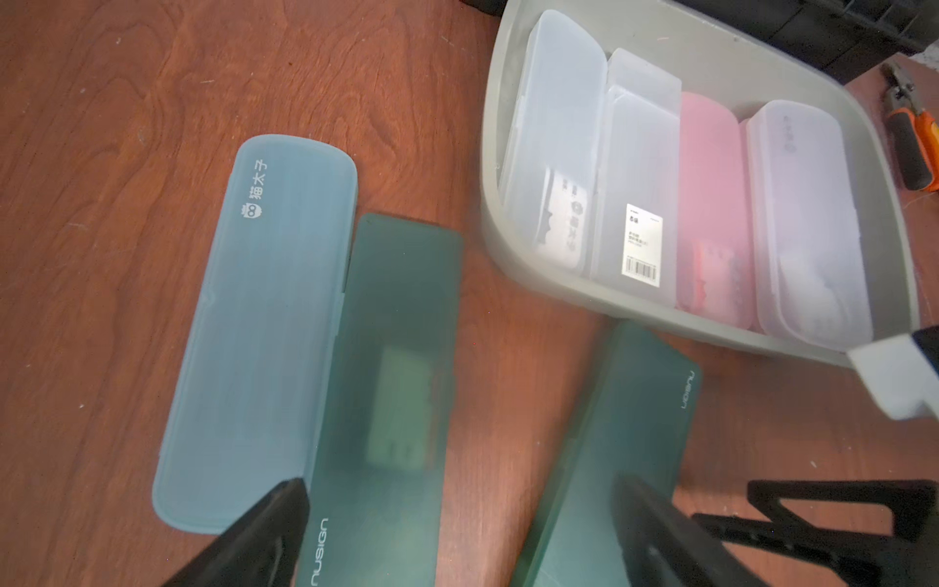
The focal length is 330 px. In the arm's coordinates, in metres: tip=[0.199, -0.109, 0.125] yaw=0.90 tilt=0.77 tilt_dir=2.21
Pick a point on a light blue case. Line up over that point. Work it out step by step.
Light blue case: at (246, 414)
Where the gripper would land: (423, 446)
Gap right in the image ≈ -0.094 m
Gap up in the image ≈ 0.017 m
Image right, in the arm's axes = (cos(yaw), sin(yaw)) = (cos(0.90), sin(0.90)) = (0.622, 0.783)
Image up, in the arm's axes = (-sin(yaw), cos(yaw)) = (-0.783, 0.622)
Move = gap right × image right + gap up × image up = -0.094 × (0.622, 0.783) + 0.017 × (-0.783, 0.622) = (-0.072, -0.063) m
Goal = tip + move = (0.199, -0.109) + (-0.072, -0.063) = (0.127, -0.172) m
Distance to move = √((-0.072)² + (-0.063)²) = 0.096 m
Lined up before moving (within 0.02 m)? 0.096 ≥ 0.02, so no
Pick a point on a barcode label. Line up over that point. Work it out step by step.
Barcode label: at (643, 270)
Where the gripper would land: (423, 446)
Gap right in the image ≈ 0.157 m
Gap up in the image ≈ 0.108 m
Image right, in the arm's axes = (cos(yaw), sin(yaw)) = (cos(0.90), sin(0.90)) = (0.622, 0.783)
Image up, in the arm's axes = (-sin(yaw), cos(yaw)) = (-0.783, 0.622)
Move = gap right × image right + gap up × image up = 0.157 × (0.622, 0.783) + 0.108 × (-0.783, 0.622) = (0.013, 0.190) m
Goal = tip + move = (0.199, -0.109) + (0.013, 0.190) = (0.212, 0.081) m
Distance to move = √(0.013² + 0.190²) = 0.190 m
Lined up before moving (within 0.02 m)? 0.190 ≥ 0.02, so no
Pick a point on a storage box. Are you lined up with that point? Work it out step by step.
Storage box: at (728, 68)
Where the gripper would land: (423, 446)
Gap right in the image ≈ 0.271 m
Gap up in the image ≈ 0.297 m
Image right, in the arm's axes = (cos(yaw), sin(yaw)) = (cos(0.90), sin(0.90)) = (0.622, 0.783)
Image up, in the arm's axes = (-sin(yaw), cos(yaw)) = (-0.783, 0.622)
Move = gap right × image right + gap up × image up = 0.271 × (0.622, 0.783) + 0.297 × (-0.783, 0.622) = (-0.064, 0.397) m
Goal = tip + move = (0.199, -0.109) + (-0.064, 0.397) = (0.135, 0.288) m
Distance to move = √((-0.064)² + 0.397²) = 0.402 m
Lined up (within 0.02 m)? 0.402 ≥ 0.02, so no
